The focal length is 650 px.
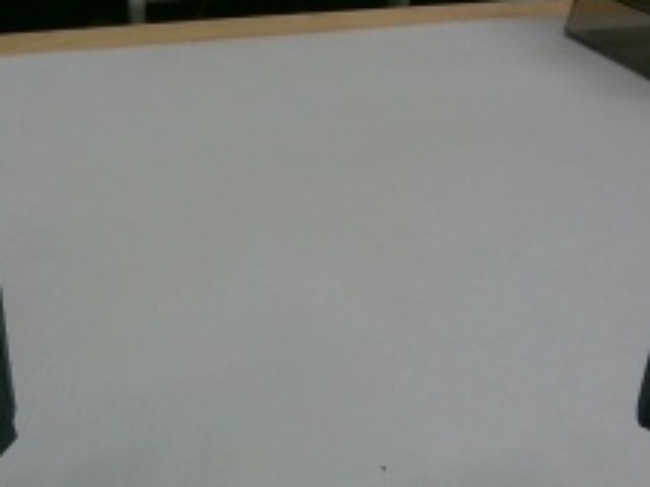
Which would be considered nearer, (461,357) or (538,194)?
(461,357)

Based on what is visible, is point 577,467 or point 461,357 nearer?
point 577,467

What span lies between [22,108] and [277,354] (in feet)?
0.693

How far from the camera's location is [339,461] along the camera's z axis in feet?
0.570

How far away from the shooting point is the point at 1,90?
1.099 ft

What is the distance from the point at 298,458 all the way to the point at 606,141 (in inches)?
10.07

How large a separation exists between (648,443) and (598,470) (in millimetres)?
20

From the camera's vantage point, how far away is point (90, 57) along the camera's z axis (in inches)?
14.87

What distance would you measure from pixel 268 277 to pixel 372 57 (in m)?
0.226

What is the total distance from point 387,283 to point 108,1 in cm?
156.4

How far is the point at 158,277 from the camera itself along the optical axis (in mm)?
227

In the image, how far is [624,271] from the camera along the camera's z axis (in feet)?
0.840

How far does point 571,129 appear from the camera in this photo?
355 millimetres

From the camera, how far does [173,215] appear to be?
0.258 metres

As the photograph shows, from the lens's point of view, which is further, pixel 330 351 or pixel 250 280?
pixel 250 280

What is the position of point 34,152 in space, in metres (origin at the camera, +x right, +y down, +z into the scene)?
(-0.134, -0.042, 0.287)

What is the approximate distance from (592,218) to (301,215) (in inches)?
4.88

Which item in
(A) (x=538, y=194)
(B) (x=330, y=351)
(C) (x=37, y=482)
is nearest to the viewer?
(C) (x=37, y=482)

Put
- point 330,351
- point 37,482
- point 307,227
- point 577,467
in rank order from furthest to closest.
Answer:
point 307,227
point 330,351
point 577,467
point 37,482

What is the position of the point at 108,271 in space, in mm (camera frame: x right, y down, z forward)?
(-79, 10, 227)

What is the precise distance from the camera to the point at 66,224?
0.813 feet

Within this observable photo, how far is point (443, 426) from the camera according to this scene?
188 millimetres

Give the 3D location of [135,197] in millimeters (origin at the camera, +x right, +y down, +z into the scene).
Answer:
(-80, -19, 266)
